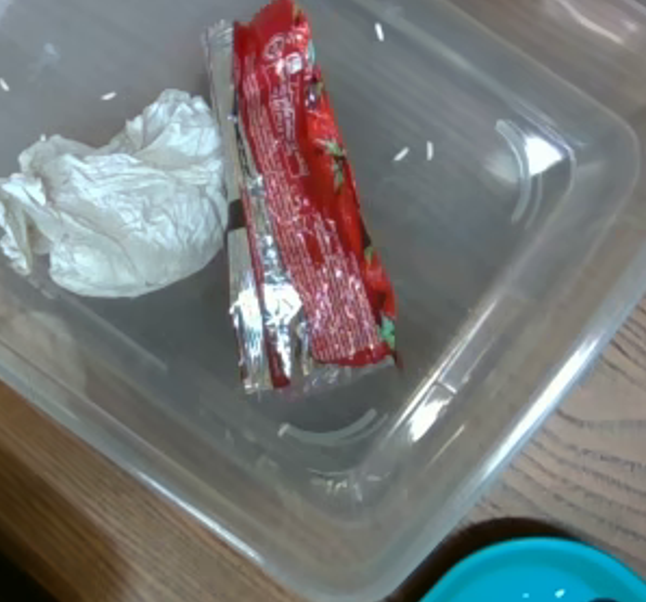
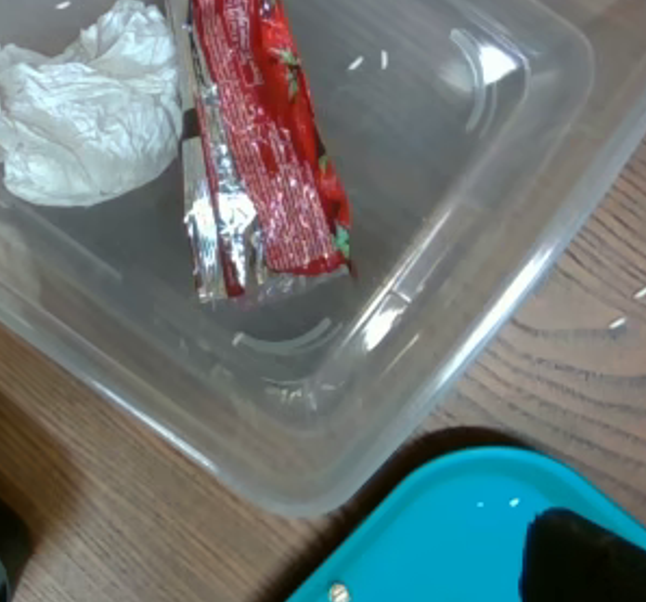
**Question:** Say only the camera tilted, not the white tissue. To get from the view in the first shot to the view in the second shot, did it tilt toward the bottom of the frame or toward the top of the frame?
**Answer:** Toward the bottom of the frame.

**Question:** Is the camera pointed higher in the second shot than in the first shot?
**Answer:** No.

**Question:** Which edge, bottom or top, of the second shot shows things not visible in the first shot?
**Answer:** Bottom.

